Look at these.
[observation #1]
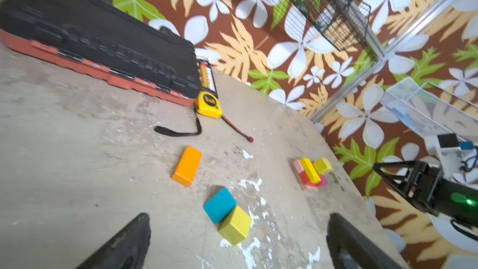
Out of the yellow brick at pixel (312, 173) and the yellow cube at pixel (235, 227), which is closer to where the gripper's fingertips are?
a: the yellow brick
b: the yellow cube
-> b
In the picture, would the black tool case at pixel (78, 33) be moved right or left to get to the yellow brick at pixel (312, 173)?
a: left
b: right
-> b
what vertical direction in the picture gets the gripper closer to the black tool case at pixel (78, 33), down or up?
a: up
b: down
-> a
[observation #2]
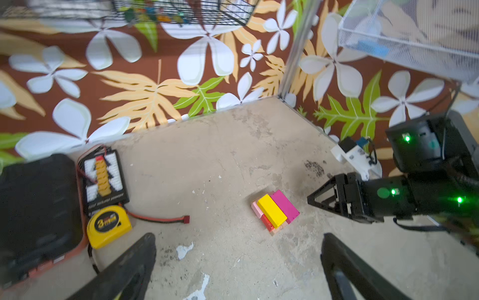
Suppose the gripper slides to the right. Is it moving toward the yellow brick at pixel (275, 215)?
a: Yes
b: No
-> a
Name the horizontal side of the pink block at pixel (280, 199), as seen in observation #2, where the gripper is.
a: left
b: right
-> a
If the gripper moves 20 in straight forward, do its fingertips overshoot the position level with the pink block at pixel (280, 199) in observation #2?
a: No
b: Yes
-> b
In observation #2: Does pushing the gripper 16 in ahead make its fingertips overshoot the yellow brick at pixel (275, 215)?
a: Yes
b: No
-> a
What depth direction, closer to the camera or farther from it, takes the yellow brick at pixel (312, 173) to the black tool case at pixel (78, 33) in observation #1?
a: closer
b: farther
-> a
